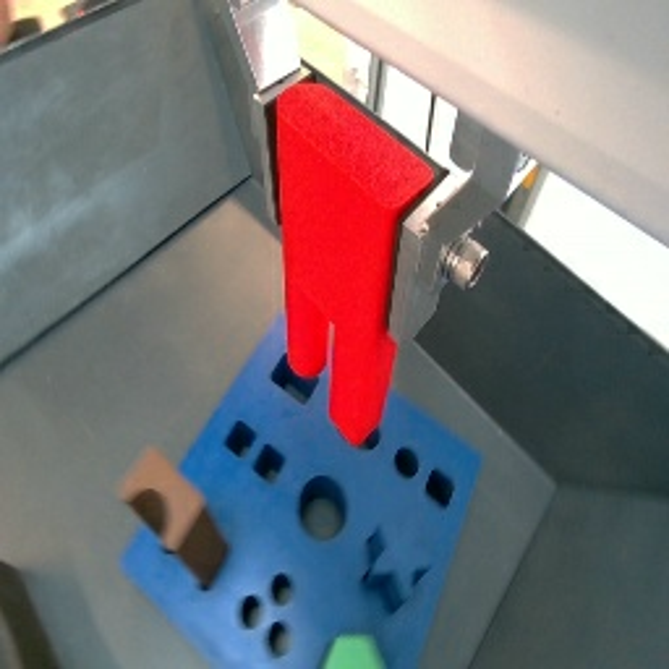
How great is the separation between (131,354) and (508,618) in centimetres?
43.0

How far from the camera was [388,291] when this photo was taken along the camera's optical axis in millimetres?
123

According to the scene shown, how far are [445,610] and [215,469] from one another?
0.745 ft

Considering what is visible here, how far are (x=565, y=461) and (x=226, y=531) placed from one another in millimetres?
329

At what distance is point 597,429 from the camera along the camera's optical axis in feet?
1.218

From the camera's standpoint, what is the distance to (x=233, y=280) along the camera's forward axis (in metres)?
0.513

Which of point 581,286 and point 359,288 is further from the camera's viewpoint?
point 581,286

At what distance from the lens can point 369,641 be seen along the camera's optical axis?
0.870 ft

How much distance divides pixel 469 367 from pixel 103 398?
1.308 feet

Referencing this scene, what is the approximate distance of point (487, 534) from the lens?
39.4 cm

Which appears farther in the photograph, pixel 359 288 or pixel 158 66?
pixel 158 66

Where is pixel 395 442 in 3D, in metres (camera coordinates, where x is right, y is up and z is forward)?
(0.064, -0.076, 0.378)

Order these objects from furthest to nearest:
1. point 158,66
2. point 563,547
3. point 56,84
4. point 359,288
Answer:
point 158,66 → point 56,84 → point 563,547 → point 359,288

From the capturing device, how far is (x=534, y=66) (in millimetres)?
63

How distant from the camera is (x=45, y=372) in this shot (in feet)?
1.473

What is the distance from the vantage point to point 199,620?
0.310 metres

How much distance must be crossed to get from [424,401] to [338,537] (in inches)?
6.54

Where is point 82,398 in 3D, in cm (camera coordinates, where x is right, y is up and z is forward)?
(-26.4, -5.2, 43.8)

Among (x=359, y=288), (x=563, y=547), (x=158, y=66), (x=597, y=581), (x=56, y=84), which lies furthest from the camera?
(x=158, y=66)

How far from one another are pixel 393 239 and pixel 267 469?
32.6 centimetres

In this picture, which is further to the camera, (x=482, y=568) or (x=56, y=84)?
(x=56, y=84)

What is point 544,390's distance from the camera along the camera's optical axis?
395 millimetres

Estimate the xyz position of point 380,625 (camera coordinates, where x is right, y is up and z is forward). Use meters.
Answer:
(0.041, -0.170, 0.314)
